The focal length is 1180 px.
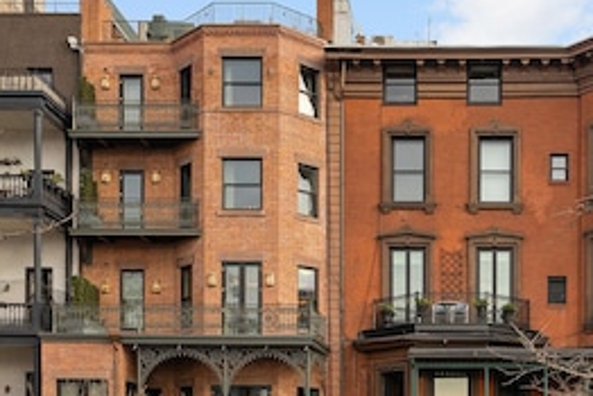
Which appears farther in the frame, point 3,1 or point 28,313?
point 3,1

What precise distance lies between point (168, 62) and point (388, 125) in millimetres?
6882

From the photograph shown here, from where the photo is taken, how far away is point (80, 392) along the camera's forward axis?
33.4 m

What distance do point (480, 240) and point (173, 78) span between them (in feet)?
34.2

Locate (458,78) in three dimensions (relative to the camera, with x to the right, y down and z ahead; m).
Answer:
(4.83, -3.57, 35.25)

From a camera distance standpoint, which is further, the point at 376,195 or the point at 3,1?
the point at 3,1

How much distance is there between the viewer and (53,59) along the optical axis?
3711 cm

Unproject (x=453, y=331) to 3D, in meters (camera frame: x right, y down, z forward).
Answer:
(4.35, 3.69, 32.40)

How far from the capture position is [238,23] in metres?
34.9

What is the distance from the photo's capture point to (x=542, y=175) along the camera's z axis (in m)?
34.9

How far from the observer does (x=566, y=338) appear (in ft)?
111

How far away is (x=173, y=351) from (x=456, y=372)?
317 inches

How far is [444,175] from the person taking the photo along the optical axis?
115 ft

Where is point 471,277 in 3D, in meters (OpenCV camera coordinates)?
(5.17, 2.33, 34.58)

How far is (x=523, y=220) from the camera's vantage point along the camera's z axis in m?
34.8

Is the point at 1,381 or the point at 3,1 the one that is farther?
the point at 3,1

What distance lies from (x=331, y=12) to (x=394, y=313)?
10012mm

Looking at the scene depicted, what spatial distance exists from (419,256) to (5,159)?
41.5ft

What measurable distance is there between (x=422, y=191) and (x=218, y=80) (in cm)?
685

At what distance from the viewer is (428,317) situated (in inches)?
1322

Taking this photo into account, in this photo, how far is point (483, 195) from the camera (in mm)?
35111
